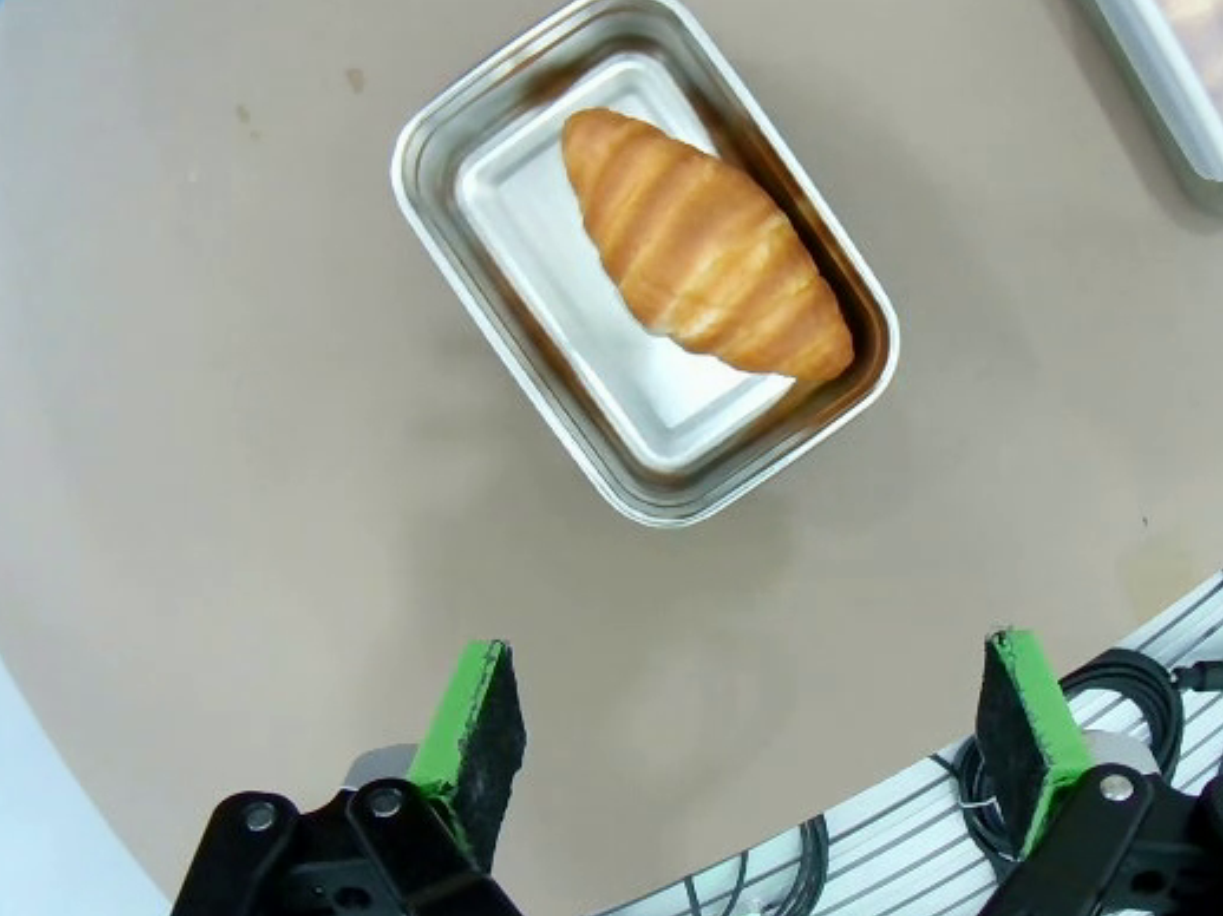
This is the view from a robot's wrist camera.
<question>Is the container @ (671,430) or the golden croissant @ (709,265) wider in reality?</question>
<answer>container</answer>
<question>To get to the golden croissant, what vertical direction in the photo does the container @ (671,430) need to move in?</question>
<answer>up</answer>
